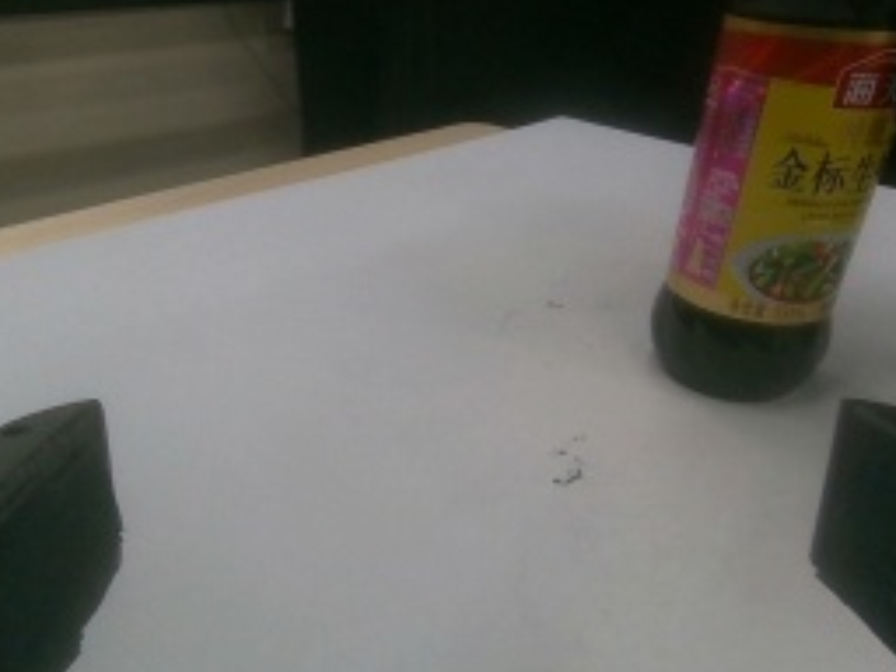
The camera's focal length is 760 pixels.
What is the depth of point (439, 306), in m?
0.356
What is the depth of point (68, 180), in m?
1.540
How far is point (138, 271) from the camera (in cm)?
38.2
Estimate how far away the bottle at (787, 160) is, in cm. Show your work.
Physical size ~ 5.8 cm
Opposite edges: (701, 128), (868, 191)
Size in pixels = sqrt((868 - 701)**2 + (191 - 128)**2) = 178 px
Distance = focal length * physical size / size in pixels = 760 * 5.8 / 178 = 24.8 cm
